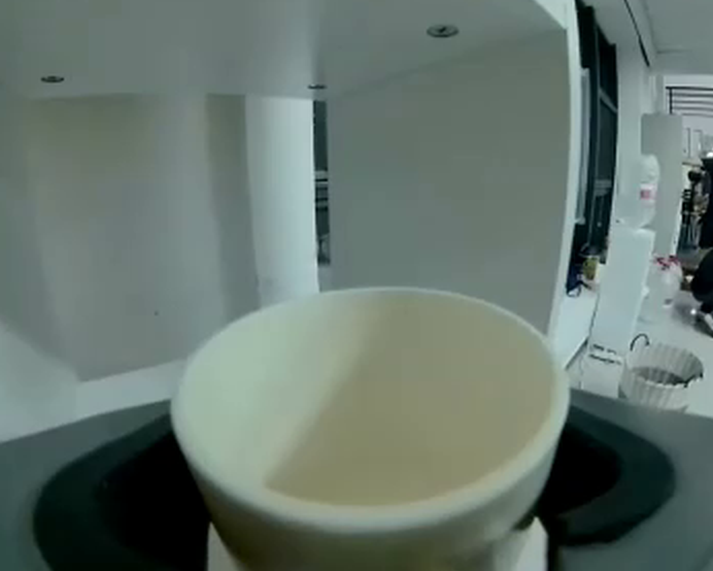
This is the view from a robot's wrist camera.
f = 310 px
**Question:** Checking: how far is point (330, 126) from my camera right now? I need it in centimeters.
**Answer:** 27.1 cm

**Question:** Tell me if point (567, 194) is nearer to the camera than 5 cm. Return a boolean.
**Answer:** false

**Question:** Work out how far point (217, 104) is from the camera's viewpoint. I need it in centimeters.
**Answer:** 28.7 cm

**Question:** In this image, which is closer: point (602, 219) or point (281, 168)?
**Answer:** point (281, 168)

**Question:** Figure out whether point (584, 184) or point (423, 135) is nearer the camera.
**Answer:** point (423, 135)

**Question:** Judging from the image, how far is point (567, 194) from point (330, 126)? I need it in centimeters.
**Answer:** 22.0 cm

